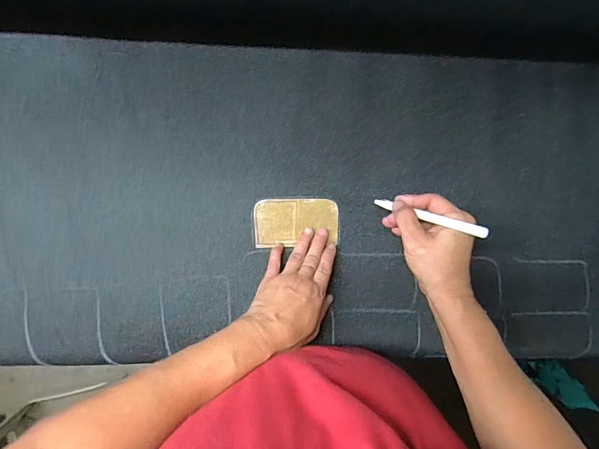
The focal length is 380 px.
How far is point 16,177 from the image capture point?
17.21 inches

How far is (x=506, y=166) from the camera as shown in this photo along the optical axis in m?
0.474

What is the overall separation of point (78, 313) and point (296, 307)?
0.256 meters

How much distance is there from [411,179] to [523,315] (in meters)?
0.220

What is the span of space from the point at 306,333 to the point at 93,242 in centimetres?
27.1

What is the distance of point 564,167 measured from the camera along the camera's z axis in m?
0.479

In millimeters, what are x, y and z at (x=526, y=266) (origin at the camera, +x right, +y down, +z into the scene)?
(286, 53, 472)

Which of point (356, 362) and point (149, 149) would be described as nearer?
point (356, 362)

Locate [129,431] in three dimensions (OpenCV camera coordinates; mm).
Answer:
(-128, 157, 285)

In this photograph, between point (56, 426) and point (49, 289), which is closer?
point (56, 426)

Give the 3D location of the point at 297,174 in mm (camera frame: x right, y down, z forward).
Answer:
(-2, -62, 464)

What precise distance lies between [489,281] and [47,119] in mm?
571

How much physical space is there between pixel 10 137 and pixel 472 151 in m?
0.556

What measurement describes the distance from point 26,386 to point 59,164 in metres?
1.042

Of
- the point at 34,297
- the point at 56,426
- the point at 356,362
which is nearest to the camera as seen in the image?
the point at 56,426

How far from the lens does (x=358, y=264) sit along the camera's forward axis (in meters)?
0.458

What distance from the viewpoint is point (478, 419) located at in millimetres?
332

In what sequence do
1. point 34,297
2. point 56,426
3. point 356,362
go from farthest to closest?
point 34,297 > point 356,362 > point 56,426

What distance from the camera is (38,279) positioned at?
1.419 feet

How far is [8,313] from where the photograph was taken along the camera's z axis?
16.82 inches

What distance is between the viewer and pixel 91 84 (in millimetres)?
448

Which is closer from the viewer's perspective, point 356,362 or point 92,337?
point 356,362

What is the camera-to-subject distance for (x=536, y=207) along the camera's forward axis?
1.565ft
